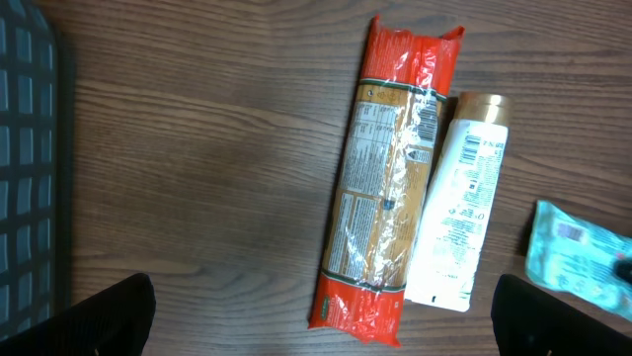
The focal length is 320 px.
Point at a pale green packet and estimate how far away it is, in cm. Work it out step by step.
Pixel: (576, 250)
Endpoints: (572, 292), (598, 226)
Size in the image = sqrt((598 - 572)**2 + (292 - 226)**2) = 71 px
Real size ~ 7.1 cm
Depth = focal length * real size / size in the image = 320 * 7.1 / 71 = 32.0 cm
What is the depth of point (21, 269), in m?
0.232
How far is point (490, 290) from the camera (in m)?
0.341
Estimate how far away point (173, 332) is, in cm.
32.8
